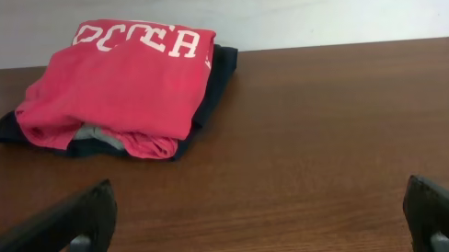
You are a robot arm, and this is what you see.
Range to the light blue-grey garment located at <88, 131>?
About 34.1 cm from the camera.
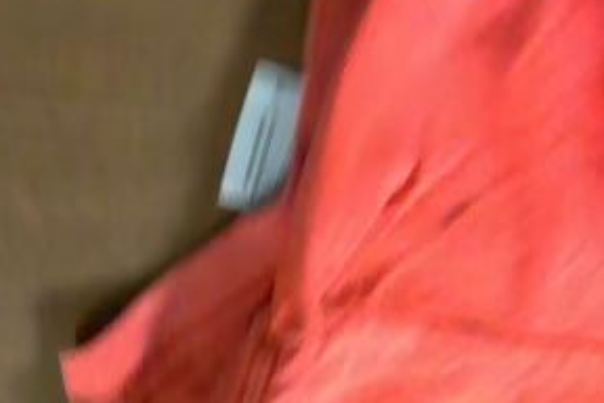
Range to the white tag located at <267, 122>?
About 17.7 cm from the camera.
